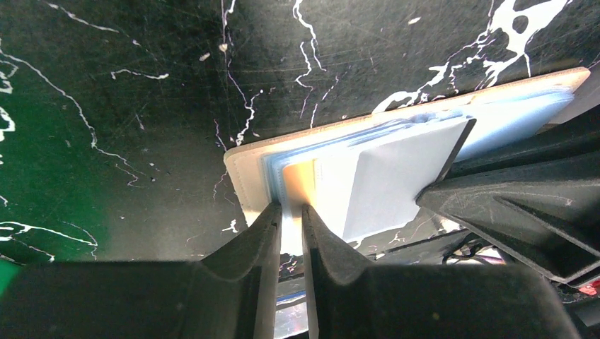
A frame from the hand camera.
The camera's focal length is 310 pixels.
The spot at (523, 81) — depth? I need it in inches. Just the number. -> 5.0
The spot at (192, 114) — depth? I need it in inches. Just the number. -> 3.6
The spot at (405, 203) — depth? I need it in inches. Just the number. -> 6.8
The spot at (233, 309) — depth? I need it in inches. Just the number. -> 1.9
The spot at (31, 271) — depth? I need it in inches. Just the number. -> 1.3
